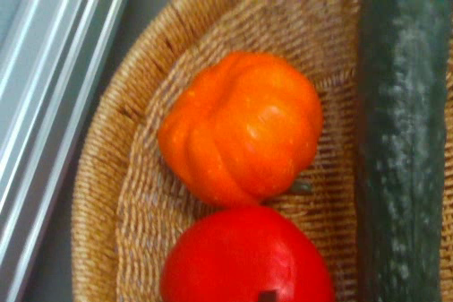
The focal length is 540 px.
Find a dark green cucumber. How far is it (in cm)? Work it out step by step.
Pixel: (400, 198)
Edges: (359, 194), (443, 196)
Span in the image = sqrt((443 - 359)^2 + (196 - 194)^2) = 84 px
Actual span: about 3.0 cm
Depth = focal length * actual span / span in the image = 540 * 3.0 / 84 = 19.3 cm
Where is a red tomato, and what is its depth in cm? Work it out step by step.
Pixel: (243, 279)
Edges: (162, 276), (332, 286)
Span in the image = sqrt((332 - 162)^2 + (286 - 276)^2) = 170 px
Actual span: about 7.3 cm
Depth = focal length * actual span / span in the image = 540 * 7.3 / 170 = 23.2 cm
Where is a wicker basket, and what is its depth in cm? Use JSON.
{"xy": [108, 270], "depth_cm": 26.3}
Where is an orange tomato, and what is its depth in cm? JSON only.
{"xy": [240, 125], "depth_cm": 23.9}
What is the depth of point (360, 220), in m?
0.204
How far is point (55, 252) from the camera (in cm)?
35.5
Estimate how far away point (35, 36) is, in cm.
37.9
